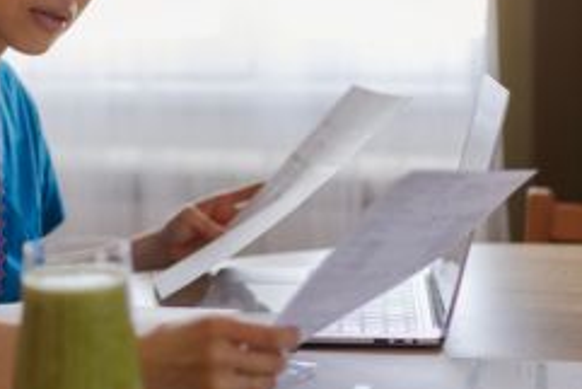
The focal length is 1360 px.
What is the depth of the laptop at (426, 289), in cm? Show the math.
Endpoints: (204, 306), (503, 86)
Physical span ≈ 34.7 cm
Span in pixels = √((503 - 204)² + (306 - 86)²) = 371 px
Depth = focal length × physical span / span in pixels = 1360 × 34.7 / 371 = 127.2 cm
